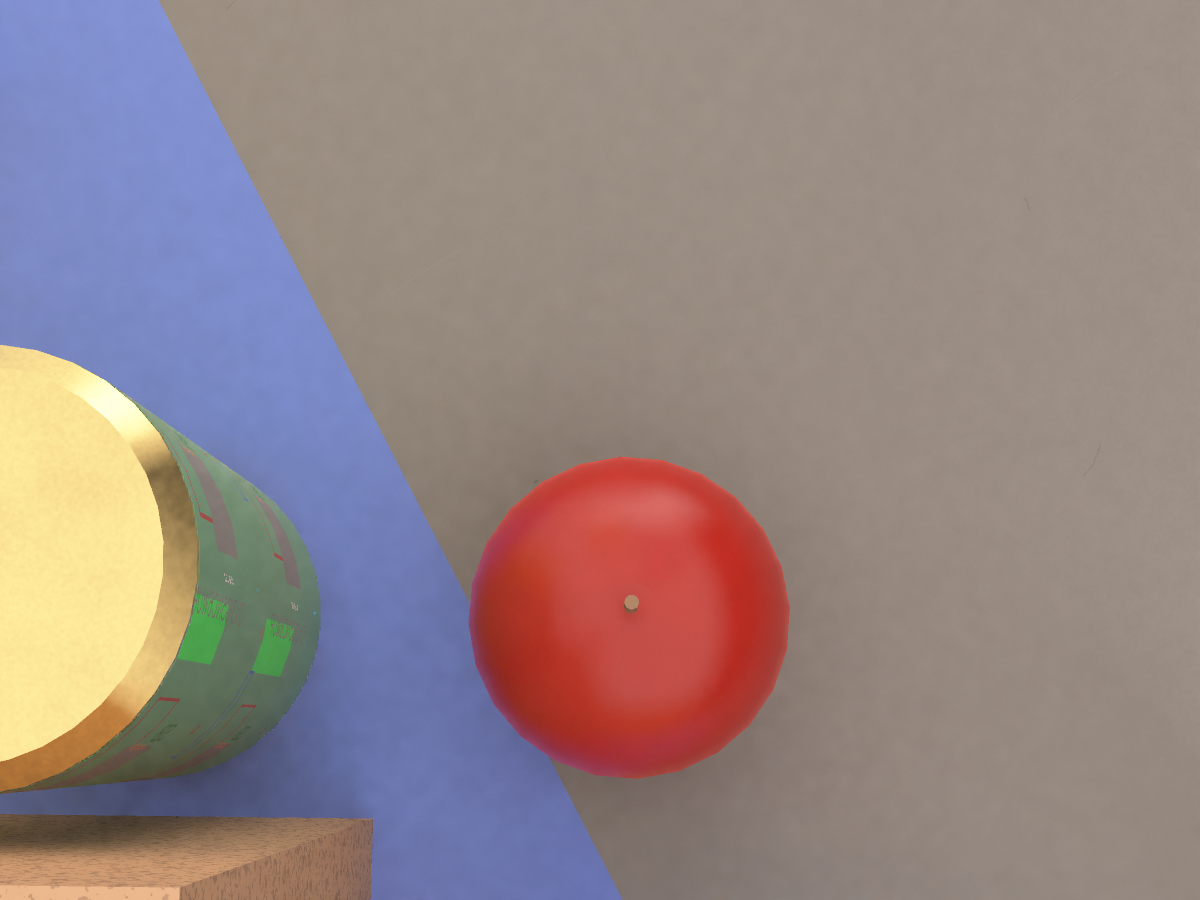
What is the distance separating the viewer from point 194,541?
10.25 inches

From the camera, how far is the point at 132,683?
0.255 meters

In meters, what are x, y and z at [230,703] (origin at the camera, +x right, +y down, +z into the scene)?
(-0.064, 0.044, 0.311)

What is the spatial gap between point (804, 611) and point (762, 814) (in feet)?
0.141

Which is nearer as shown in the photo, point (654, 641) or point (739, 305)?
point (654, 641)

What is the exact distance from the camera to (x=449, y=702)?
14.72 inches

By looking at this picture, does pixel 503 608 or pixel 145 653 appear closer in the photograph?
pixel 145 653

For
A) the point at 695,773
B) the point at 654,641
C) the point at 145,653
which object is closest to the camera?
the point at 145,653

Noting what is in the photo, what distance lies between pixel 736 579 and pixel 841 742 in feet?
0.213

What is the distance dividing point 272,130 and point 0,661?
0.567 feet

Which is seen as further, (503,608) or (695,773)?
(695,773)

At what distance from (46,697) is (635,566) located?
0.110 meters

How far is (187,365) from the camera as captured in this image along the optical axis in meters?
0.385

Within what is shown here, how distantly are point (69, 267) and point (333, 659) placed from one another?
104 millimetres

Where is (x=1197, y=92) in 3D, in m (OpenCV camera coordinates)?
(0.132, -0.079, 0.395)

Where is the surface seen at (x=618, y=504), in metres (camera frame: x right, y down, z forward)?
(0.003, 0.010, 0.328)

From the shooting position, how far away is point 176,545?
0.258m

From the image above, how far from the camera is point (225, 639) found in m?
0.285

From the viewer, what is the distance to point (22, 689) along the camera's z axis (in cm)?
25.4

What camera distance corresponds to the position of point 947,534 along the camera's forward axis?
37.9cm

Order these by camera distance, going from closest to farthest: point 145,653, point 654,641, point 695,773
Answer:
point 145,653
point 654,641
point 695,773

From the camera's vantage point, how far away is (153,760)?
300 millimetres

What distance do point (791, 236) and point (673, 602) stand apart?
105 millimetres
